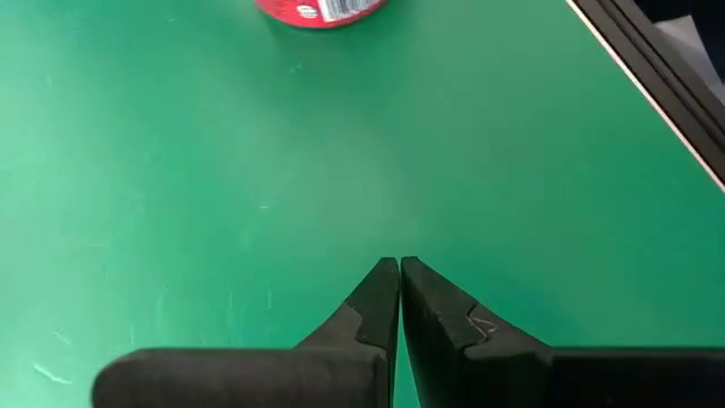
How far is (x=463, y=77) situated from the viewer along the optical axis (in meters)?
0.16

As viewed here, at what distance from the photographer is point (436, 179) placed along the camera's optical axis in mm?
156

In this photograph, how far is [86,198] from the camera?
171 millimetres

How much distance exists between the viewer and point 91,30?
189mm

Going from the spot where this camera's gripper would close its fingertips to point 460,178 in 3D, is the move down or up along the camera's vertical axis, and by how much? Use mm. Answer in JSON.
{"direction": "up", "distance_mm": 31}

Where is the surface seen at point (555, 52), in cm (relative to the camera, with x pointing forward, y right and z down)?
(16.1, 8.4, -6.9)

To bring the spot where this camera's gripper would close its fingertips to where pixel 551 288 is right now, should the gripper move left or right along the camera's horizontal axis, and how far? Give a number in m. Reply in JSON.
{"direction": "right", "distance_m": 0.063}

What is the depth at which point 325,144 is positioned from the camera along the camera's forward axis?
16.4 cm

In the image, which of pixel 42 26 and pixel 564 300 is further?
pixel 42 26

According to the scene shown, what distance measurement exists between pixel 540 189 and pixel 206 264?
0.14m

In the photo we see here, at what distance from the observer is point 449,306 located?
0.07 metres

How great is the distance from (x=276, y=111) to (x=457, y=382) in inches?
5.65

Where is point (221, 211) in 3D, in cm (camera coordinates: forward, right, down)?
(16.3, -6.4, 0.2)

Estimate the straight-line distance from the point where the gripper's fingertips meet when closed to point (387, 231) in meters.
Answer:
0.04

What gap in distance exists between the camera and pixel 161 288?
159mm

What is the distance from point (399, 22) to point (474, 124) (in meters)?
0.06

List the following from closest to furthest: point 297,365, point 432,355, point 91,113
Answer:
point 297,365 → point 432,355 → point 91,113

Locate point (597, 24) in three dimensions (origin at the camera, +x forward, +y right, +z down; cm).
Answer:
(16.0, 10.3, -8.1)

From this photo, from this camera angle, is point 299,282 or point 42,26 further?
point 42,26

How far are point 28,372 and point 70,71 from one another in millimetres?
144

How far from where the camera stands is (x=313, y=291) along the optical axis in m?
0.15

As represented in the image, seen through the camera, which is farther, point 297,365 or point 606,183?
point 606,183

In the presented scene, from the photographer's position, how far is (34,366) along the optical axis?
0.16 m

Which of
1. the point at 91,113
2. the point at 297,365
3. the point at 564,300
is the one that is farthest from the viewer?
the point at 91,113

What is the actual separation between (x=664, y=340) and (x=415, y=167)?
0.378 ft

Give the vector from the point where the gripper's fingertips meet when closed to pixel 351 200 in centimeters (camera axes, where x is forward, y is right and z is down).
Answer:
(4.8, -1.6, -2.2)

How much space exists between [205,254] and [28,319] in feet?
0.28
